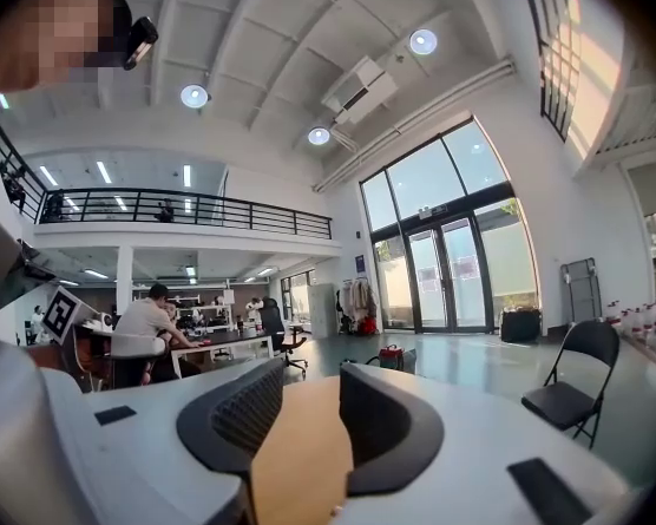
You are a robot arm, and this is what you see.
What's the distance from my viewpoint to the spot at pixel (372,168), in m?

4.56

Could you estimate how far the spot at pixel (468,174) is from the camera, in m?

2.85

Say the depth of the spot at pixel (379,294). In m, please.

4.42

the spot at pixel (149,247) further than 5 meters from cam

No.

